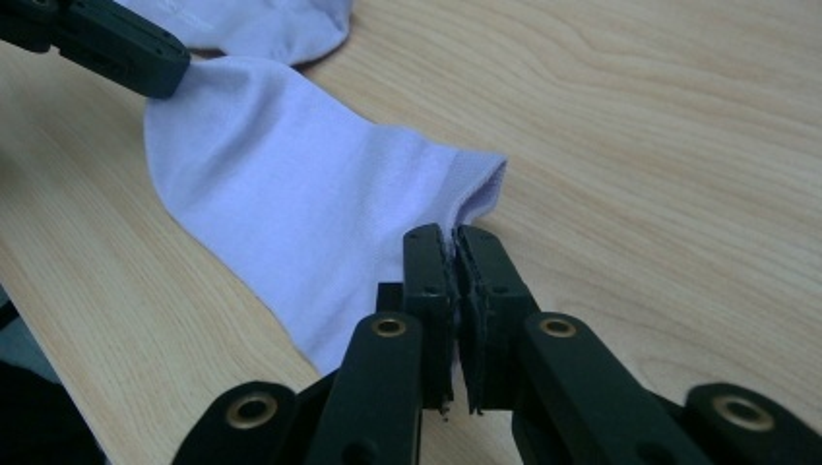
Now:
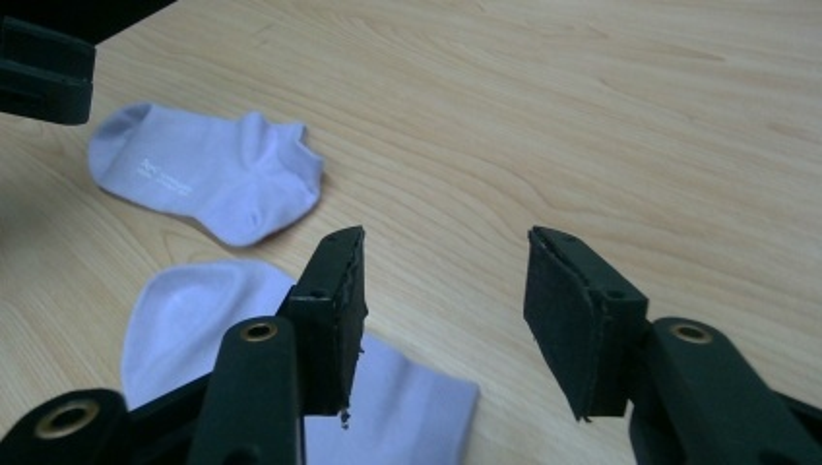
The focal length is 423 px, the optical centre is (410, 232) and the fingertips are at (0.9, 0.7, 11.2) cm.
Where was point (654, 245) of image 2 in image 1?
[701, 87]
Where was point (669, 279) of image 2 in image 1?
[711, 118]
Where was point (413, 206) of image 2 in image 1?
[446, 46]
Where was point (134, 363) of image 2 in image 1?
[163, 168]
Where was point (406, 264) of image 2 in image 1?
[435, 98]
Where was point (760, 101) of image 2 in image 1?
out of view
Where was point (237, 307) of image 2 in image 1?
[260, 115]
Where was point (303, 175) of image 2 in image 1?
[332, 11]
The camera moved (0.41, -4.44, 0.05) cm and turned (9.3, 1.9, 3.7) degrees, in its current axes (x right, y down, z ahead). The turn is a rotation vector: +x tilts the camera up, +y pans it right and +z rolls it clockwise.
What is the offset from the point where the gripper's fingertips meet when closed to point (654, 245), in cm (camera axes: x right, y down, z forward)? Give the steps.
Match in image 1: (701, 87)
Lens distortion: small
Corrected for the turn = (701, 87) rotated by (-9.3, -1.9, -3.7) degrees = (662, 146)
Shift in y = 146 - 245 = -99 px
Pixels from centre = 146 - 232 = -86 px
Depth = (focal length * move down - pixels from centre * move ahead) / shift = (423 * (-4.44) - (-86) * 0.05) / (-99) = (-1878.12 - (-4.3)) / (-99) = -1873.82 / (-99) = 18.9 cm
Right of the camera = (x - centre x) * depth / focal length = (654 - 410) * 18.9 / 423 = 10.9 cm
Down from the camera = (y - centre y) * depth / focal length = (245 - 232) * 18.9 / 423 = 0.6 cm
From the fingertips = (right, down, depth) - fingertips = (10.9, 0.6, 18.9) - (0.9, 0.7, 11.2) = (10.0, -0.1, 7.7) cm
Between the fingers? no
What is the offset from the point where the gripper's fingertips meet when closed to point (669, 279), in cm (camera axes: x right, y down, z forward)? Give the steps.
Match in image 1: (711, 118)
Lens distortion: small
Corrected for the turn = (711, 118) rotated by (-9.3, -1.9, -3.7) degrees = (676, 173)
Shift in y = 173 - 279 = -106 px
Pixels from centre = 173 - 232 = -59 px
Depth = (focal length * move down - pixels from centre * move ahead) / shift = (423 * (-4.44) - (-59) * 0.05) / (-106) = (-1878.12 - (-2.95)) / (-106) = -1875.17 / (-106) = 17.7 cm
Right of the camera ≈ 11.0 cm
Down from the camera ≈ 2.0 cm
From the fingertips = (right, down, depth) - fingertips = (11.0, 2.0, 17.7) - (0.9, 0.7, 11.2) = (10.1, 1.3, 6.5) cm
Between the fingers? no
